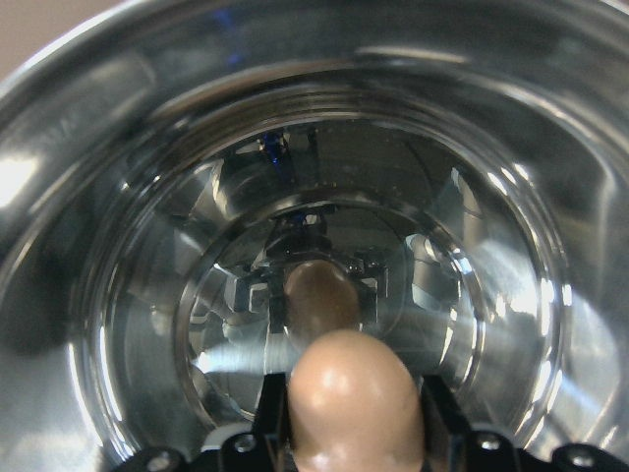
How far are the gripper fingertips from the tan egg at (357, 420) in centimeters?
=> approximately 3.4cm
